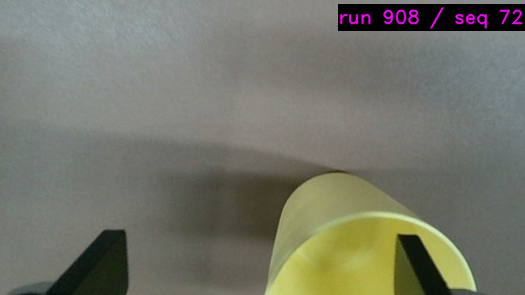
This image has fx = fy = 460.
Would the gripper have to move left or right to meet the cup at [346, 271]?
Right

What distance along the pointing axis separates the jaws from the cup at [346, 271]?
7.1 cm

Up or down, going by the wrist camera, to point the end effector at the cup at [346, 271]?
Down

